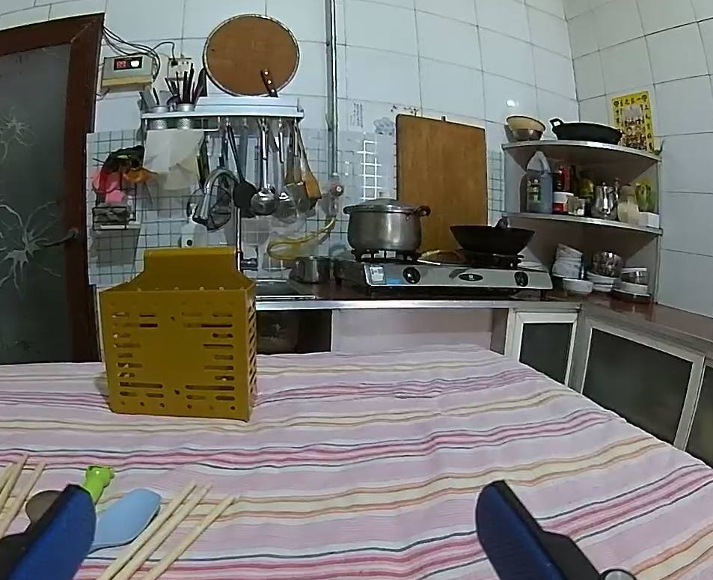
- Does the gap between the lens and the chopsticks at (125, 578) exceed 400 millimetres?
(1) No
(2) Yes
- 1
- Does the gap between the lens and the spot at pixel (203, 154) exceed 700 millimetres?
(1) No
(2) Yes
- 2
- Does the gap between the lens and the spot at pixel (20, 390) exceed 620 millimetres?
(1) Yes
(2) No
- 2
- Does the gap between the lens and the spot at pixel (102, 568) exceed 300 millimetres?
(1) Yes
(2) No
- 2
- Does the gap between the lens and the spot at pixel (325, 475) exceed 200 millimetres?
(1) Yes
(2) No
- 1
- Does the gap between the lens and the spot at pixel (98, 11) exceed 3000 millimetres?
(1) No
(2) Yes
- 1
